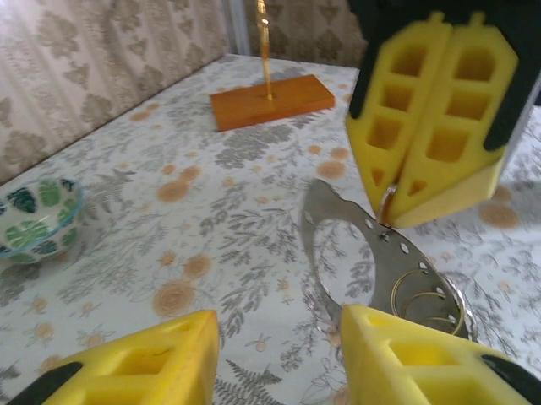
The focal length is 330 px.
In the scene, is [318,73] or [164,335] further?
[318,73]

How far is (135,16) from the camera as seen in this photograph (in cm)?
63.3

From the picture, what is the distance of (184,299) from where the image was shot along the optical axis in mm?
326

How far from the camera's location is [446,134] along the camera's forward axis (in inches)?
3.92

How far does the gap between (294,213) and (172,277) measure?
15.7 cm

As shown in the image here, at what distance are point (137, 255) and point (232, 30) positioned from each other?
0.691m

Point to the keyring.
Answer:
[363,226]

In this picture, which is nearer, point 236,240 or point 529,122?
point 236,240

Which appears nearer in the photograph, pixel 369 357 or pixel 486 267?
pixel 369 357

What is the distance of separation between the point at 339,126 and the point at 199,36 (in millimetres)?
464

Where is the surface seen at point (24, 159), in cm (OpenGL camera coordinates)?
(-41.3, 7.3, -54.1)

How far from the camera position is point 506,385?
0.055 meters

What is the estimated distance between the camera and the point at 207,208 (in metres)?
0.422

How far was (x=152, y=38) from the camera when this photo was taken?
0.678m

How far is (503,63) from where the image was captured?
90mm

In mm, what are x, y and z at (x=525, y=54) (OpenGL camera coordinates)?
(67, 40, -87)

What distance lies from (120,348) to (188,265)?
295mm

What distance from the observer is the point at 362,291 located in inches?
12.28
